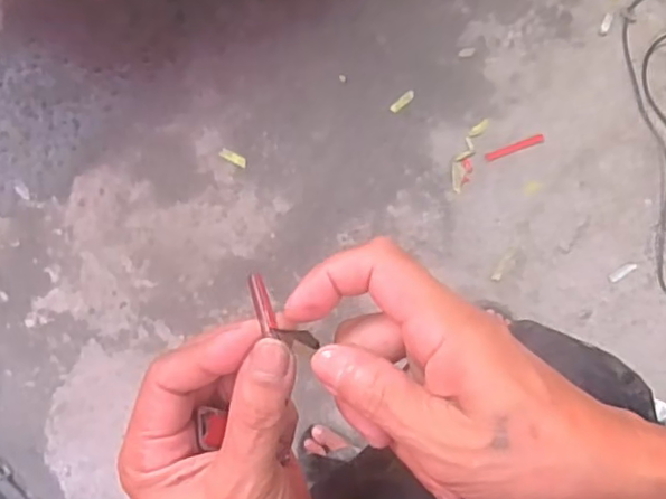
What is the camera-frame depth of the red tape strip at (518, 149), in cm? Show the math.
Edges: (484, 159), (544, 136)
Actual size parallel to the image plane ≈ 13.3 cm
Apparent size = sqrt((544 - 484)^2 + (159 - 136)^2) = 64 px
Focal length ≈ 670 px
Depth = focal length * actual size / apparent size = 670 * 13.3 / 64 = 139.2 cm
